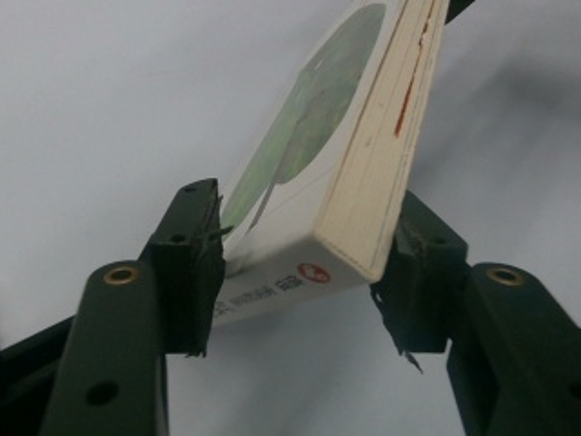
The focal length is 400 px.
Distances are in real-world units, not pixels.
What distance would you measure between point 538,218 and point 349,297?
125 mm

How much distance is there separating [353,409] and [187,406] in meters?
0.069

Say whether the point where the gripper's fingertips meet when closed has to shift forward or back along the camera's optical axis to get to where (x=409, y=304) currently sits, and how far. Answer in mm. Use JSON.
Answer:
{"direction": "back", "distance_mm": 33}

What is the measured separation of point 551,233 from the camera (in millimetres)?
228

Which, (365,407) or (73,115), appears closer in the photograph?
(365,407)

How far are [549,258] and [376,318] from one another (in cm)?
10.5

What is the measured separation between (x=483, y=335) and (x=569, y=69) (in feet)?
1.084

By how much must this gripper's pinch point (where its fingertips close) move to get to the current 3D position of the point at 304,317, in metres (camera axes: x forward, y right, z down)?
(0.074, 0.003, 0.044)

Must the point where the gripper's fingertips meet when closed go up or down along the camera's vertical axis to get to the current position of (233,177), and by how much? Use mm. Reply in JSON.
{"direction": "up", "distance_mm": 24}

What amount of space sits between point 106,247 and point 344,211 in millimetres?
154

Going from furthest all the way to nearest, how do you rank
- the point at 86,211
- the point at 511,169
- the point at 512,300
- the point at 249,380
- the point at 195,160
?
the point at 511,169 > the point at 195,160 > the point at 86,211 > the point at 249,380 > the point at 512,300

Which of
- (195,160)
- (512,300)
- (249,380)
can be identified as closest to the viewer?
(512,300)

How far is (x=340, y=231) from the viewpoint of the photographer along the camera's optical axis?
7.7 centimetres

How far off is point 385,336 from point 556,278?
0.330 ft

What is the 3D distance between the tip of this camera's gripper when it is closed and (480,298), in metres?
0.053

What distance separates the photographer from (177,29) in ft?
0.951

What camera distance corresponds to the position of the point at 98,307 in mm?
65

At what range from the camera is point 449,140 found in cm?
25.8

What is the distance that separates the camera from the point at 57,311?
17.3 centimetres

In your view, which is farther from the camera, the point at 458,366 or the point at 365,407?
the point at 365,407

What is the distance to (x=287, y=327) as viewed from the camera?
0.599 ft

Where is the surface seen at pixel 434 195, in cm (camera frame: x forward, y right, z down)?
(23.2, 8.3, -1.3)

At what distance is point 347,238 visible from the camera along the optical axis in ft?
0.254

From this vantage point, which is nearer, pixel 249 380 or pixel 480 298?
pixel 480 298

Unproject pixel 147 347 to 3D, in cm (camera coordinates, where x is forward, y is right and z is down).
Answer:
(5.8, -2.1, 1.9)

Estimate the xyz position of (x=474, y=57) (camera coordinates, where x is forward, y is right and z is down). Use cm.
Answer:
(30.9, 14.1, -12.3)

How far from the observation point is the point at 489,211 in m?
0.231
